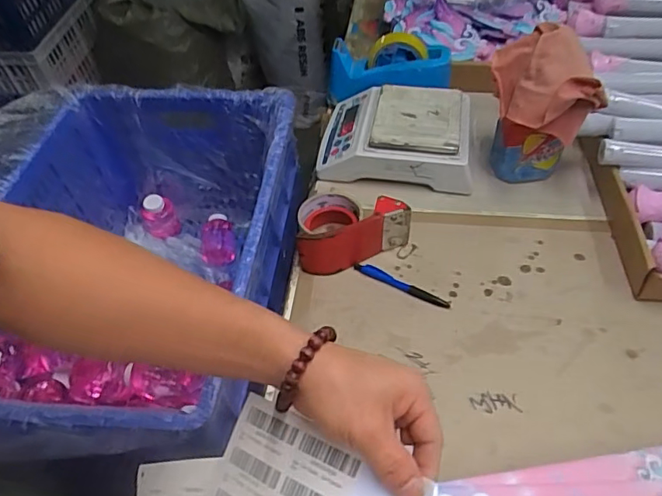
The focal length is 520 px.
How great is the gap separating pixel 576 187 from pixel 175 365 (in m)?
0.635

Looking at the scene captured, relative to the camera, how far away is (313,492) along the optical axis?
34.7 cm

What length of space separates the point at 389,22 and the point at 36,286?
2.843ft

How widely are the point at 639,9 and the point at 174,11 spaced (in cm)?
153.8

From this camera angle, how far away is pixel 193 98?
79.3 cm

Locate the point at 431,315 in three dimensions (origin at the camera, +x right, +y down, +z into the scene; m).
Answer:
(0.122, 0.081, 0.621)

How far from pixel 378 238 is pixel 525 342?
0.213m

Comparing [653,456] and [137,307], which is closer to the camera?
[137,307]

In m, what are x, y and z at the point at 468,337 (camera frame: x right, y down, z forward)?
(0.160, 0.103, 0.596)

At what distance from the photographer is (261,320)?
342 mm

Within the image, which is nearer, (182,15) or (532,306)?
(532,306)

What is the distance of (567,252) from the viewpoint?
2.199ft

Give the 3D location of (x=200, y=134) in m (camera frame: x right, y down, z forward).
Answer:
(-0.206, -0.180, 0.820)

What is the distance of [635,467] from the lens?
412 millimetres

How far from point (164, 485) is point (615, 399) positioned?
0.450 m

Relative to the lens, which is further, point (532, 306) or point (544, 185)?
point (544, 185)

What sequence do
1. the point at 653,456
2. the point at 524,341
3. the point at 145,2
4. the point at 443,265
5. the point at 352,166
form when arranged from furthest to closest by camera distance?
the point at 145,2, the point at 352,166, the point at 443,265, the point at 524,341, the point at 653,456

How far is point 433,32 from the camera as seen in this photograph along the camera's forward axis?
934 mm

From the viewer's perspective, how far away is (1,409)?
485 mm

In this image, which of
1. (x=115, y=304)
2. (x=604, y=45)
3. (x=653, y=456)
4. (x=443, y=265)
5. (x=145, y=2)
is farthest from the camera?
(x=145, y=2)

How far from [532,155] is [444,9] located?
0.406 metres

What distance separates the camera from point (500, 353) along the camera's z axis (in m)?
0.580

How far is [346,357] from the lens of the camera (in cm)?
33.7
